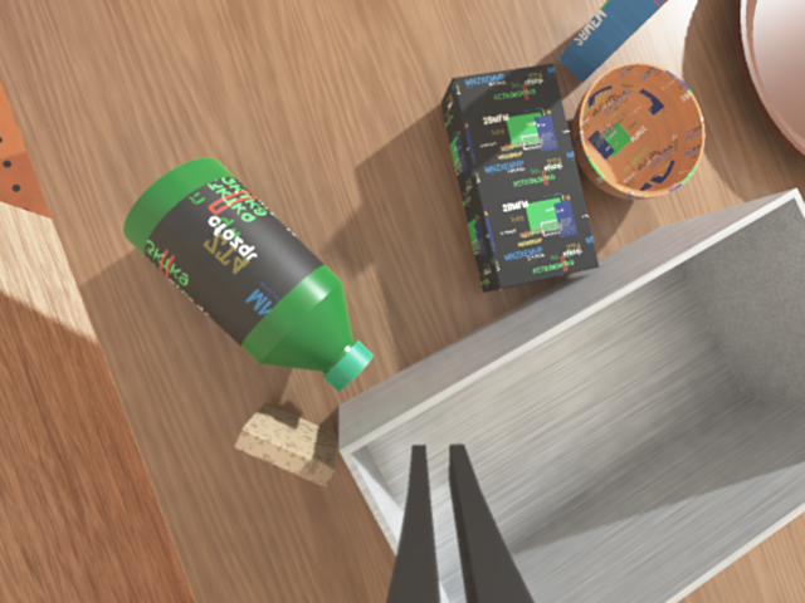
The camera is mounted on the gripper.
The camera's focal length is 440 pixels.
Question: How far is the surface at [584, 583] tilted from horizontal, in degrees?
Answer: 90

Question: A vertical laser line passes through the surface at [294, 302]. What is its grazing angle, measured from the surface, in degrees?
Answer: 78

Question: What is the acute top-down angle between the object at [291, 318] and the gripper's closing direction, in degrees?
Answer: 45

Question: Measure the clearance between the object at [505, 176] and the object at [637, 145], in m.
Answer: 0.008

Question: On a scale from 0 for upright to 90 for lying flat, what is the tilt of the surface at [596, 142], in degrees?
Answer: 90

